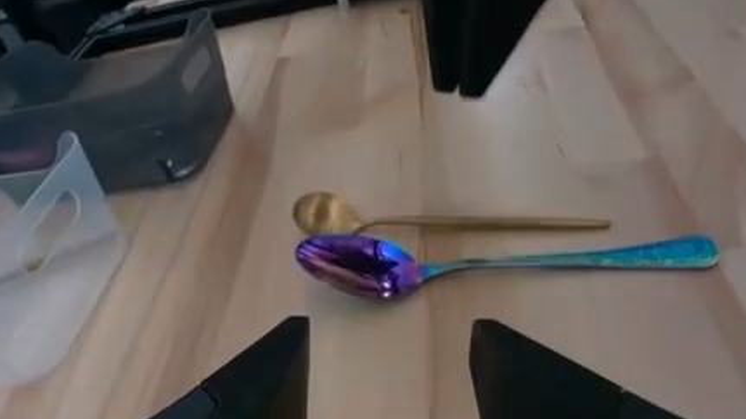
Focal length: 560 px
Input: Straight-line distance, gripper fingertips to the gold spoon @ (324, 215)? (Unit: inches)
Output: 8.9 inches.
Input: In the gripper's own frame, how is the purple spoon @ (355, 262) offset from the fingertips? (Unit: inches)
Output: Measured from the fingertips in the tool frame, the purple spoon @ (355, 262) lies 0.3 inches to the left, 1.8 inches down and 6.8 inches forward.
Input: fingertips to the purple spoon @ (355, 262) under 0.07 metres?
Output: No
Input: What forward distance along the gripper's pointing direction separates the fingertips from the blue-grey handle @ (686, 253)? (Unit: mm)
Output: 157 millimetres more.
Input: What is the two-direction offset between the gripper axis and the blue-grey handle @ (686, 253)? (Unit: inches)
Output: It's 6.0 inches to the right and 1.5 inches down.
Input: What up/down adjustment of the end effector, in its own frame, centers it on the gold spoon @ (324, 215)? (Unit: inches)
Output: The gripper's vertical error to the gold spoon @ (324, 215), expressed in its own frame, is 1.5 inches down.
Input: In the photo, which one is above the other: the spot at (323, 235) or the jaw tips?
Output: In the photo, the spot at (323, 235) is above the jaw tips.
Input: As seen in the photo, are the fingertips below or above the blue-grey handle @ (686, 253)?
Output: The fingertips appear below the blue-grey handle @ (686, 253) in the photo.
